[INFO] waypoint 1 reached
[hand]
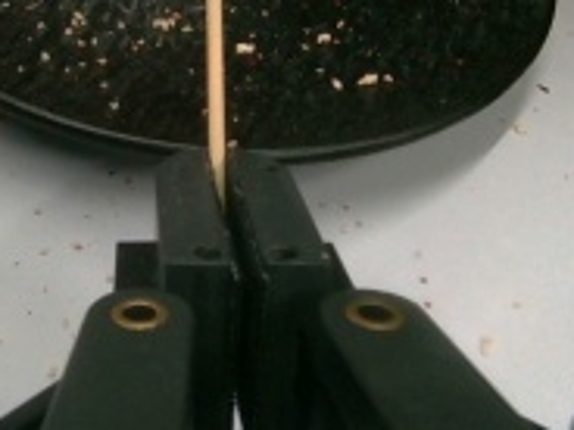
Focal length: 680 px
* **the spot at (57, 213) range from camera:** 15.0 cm
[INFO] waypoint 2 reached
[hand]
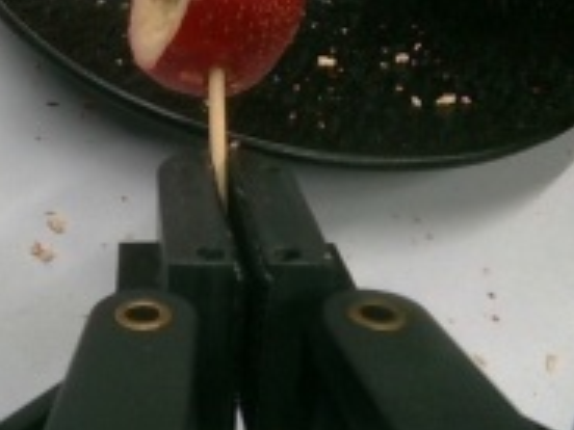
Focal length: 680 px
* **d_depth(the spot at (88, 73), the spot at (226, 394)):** 6.6 cm
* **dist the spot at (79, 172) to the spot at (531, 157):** 12.6 cm
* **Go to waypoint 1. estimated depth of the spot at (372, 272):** 16.3 cm
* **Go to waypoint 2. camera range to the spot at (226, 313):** 8.0 cm
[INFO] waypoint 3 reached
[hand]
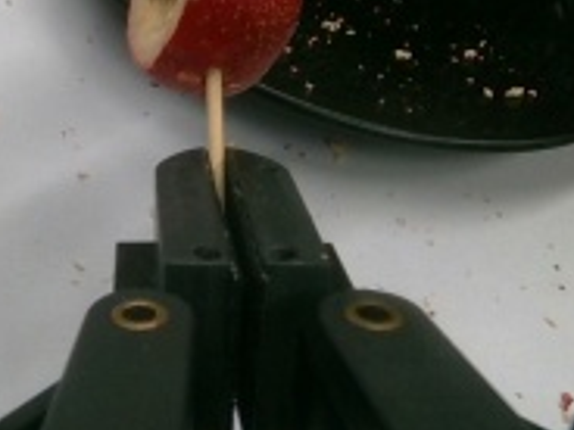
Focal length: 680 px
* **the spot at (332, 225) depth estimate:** 18.0 cm
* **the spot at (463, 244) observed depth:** 19.0 cm
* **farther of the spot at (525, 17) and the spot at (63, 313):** the spot at (525, 17)
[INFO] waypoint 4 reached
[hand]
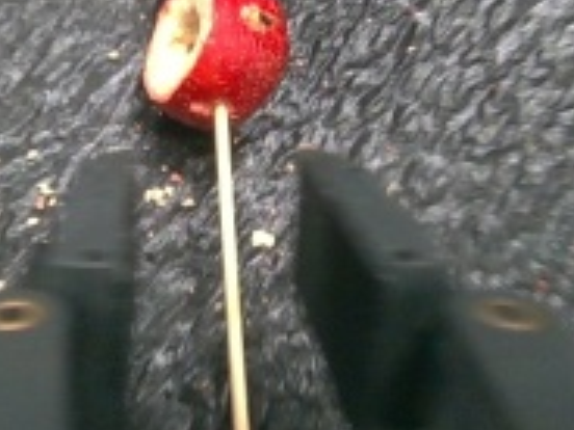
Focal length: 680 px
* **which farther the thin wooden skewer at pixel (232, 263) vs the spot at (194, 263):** the spot at (194, 263)
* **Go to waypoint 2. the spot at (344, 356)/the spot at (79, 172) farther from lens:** the spot at (79, 172)
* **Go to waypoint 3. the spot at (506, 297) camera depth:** 18.5 cm
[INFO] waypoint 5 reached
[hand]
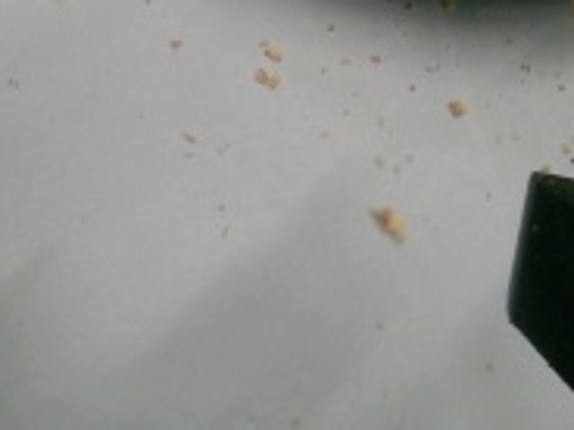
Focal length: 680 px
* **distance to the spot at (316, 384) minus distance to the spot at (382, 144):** -2.9 cm
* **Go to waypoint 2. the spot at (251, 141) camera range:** 15.1 cm
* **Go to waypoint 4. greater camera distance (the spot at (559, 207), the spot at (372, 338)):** the spot at (559, 207)
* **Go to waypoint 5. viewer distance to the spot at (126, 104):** 14.1 cm
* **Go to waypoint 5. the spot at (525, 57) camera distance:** 17.7 cm
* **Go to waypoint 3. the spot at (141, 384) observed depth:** 6.0 cm
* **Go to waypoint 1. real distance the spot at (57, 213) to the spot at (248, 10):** 8.1 cm
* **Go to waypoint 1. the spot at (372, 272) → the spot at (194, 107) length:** 5.6 cm
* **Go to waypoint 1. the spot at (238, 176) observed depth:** 9.7 cm
